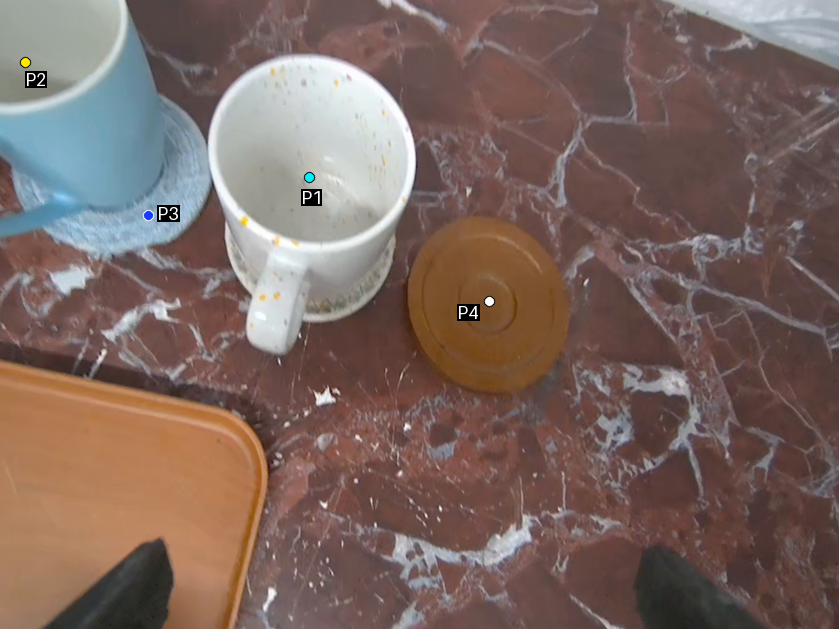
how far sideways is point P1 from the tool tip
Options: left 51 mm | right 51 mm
left 51 mm
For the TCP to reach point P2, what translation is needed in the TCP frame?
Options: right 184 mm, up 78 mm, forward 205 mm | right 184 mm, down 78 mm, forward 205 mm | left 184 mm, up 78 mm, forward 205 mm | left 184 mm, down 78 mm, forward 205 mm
left 184 mm, up 78 mm, forward 205 mm
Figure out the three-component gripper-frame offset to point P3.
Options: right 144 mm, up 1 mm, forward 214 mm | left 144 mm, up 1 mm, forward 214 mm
left 144 mm, up 1 mm, forward 214 mm
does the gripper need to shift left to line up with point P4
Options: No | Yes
No
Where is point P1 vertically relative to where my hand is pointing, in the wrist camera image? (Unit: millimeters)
Up 15 mm
